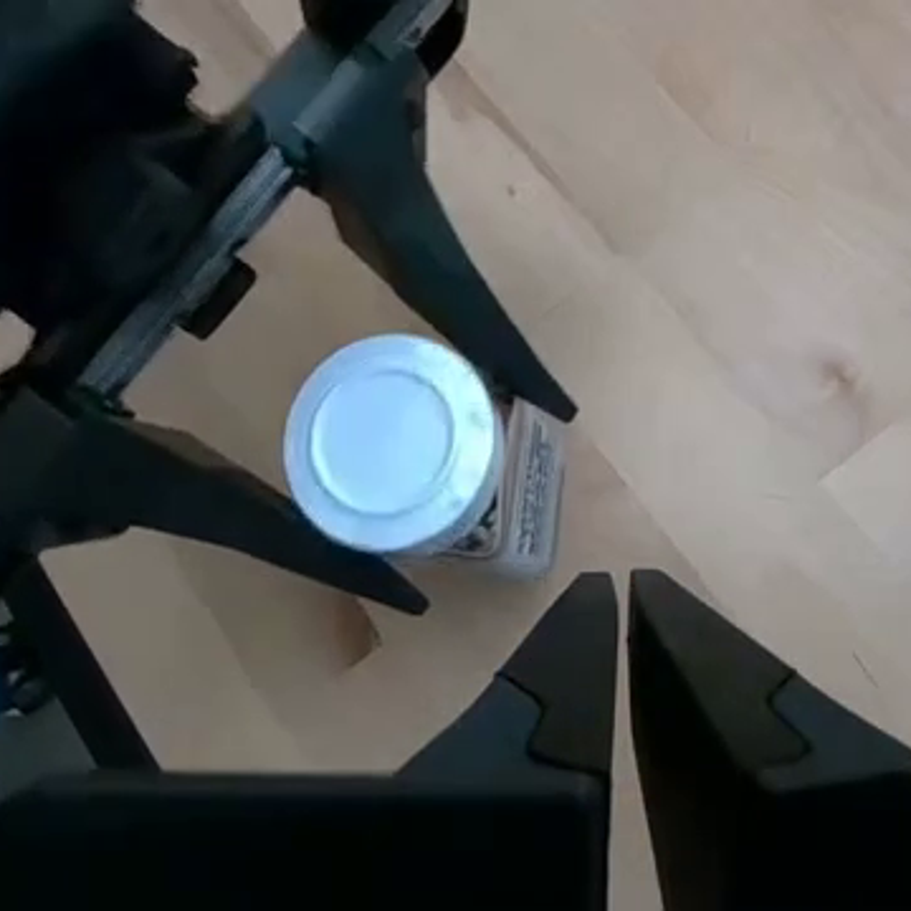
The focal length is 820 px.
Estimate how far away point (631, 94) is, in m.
0.28
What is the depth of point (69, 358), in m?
0.16
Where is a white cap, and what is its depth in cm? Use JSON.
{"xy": [396, 433], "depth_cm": 16.9}
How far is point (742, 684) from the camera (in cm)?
7.2
